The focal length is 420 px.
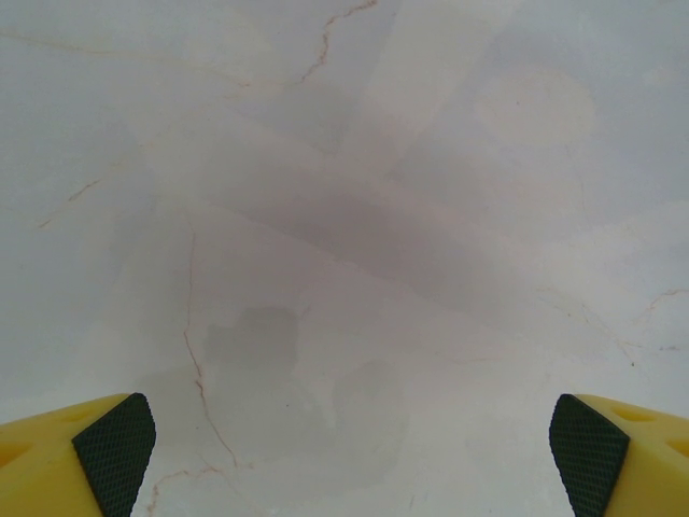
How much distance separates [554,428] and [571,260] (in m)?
0.109

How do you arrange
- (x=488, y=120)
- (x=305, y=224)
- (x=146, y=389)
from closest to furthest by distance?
(x=146, y=389) → (x=305, y=224) → (x=488, y=120)

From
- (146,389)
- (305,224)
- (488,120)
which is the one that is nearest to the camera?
(146,389)

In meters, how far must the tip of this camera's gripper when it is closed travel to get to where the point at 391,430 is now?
0.068

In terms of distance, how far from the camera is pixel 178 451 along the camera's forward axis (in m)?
0.138

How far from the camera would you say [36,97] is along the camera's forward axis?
0.488ft

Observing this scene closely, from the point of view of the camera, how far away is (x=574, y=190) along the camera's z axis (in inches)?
7.44

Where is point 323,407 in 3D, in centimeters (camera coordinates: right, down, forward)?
(-0.8, 5.3, 15.0)

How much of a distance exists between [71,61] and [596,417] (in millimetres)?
194

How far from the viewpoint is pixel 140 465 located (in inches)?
3.54

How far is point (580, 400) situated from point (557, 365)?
0.317 feet

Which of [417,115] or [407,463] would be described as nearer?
[407,463]

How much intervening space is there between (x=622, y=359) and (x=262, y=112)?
18.1 cm

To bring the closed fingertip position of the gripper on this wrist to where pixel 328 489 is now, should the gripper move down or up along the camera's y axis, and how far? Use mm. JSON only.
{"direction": "down", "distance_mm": 45}

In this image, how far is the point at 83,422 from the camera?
76 millimetres

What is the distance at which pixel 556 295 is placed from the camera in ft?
0.581

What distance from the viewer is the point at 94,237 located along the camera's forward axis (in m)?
0.144

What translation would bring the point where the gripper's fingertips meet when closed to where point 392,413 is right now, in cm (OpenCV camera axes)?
(1.6, 2.2, 6.1)

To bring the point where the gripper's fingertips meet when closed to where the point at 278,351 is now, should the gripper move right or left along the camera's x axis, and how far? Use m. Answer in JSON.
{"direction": "left", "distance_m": 0.025}

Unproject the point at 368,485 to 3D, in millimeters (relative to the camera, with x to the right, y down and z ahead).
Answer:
(8, 80, 149)

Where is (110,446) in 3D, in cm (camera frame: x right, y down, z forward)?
(-4.4, 3.6, 7.9)

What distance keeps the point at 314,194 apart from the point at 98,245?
0.256ft

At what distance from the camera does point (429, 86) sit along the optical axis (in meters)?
0.183

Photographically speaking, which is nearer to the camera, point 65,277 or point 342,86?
point 65,277

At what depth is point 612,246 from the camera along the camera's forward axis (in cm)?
18.8

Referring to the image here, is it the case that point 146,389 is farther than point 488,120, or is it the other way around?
point 488,120

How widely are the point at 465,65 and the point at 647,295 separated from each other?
0.131 metres
